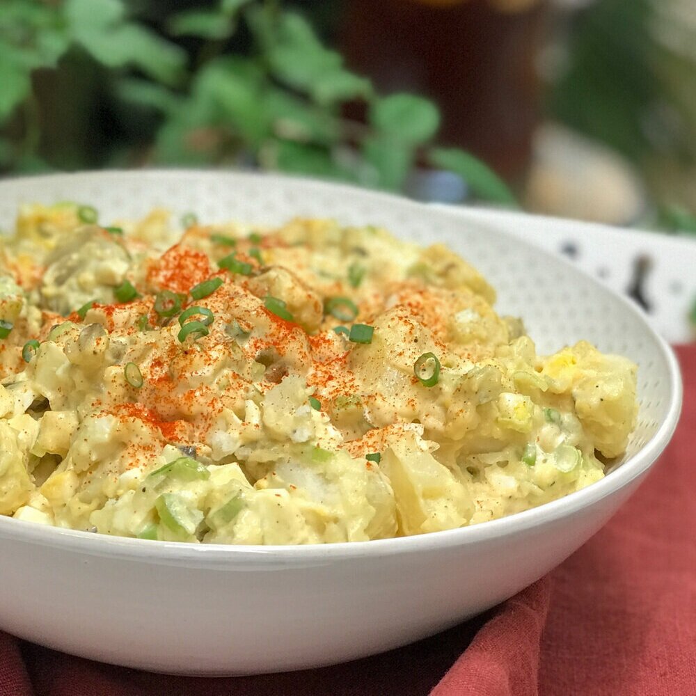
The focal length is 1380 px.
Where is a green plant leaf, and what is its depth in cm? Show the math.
Location: (473, 175)
Endpoints: (433, 148), (517, 204)
Span in pixels = √((517 - 433)² + (204 - 148)²) = 101 px
Real span ≈ 4.3 cm
Depth = focal length · real span / span in pixels = 1380 · 4.3 / 101 = 58.8 cm
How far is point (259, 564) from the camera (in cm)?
30.4
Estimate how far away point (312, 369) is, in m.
0.364
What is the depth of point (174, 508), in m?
0.320
